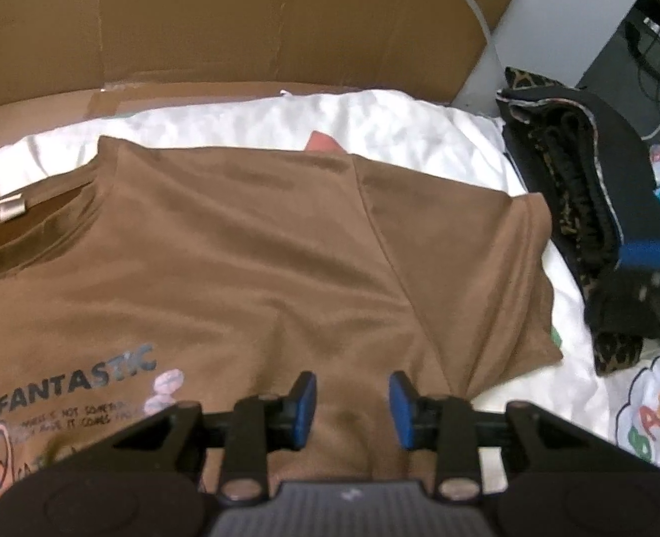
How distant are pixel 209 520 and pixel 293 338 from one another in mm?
174

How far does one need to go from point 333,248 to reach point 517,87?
317mm

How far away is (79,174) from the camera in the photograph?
0.239 m

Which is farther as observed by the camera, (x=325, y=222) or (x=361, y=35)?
(x=361, y=35)

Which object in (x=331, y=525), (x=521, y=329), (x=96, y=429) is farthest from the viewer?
(x=521, y=329)

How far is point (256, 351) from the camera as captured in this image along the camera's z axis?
0.212 m

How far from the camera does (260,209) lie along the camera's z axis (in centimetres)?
25.8

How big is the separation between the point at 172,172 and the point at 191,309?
112mm

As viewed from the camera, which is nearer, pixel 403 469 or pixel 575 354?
pixel 403 469

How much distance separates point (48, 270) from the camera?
20.1cm

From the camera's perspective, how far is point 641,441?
9.62 inches

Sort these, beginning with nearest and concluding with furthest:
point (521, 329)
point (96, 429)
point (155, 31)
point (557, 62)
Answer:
point (96, 429)
point (521, 329)
point (155, 31)
point (557, 62)

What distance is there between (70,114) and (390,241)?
1.245ft

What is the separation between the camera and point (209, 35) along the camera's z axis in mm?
325

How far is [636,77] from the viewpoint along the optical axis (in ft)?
1.595

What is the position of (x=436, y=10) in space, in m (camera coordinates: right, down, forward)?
(0.109, -0.281, 0.315)

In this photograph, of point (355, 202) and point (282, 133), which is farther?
point (282, 133)

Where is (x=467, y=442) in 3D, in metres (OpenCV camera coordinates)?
(0.030, 0.039, 0.071)

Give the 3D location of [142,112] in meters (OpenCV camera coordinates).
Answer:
(-0.191, -0.157, 0.313)

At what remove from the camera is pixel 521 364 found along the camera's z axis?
0.825ft

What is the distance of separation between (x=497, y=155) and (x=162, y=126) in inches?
13.69

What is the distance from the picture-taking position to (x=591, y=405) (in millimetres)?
250

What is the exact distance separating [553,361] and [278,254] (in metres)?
0.237
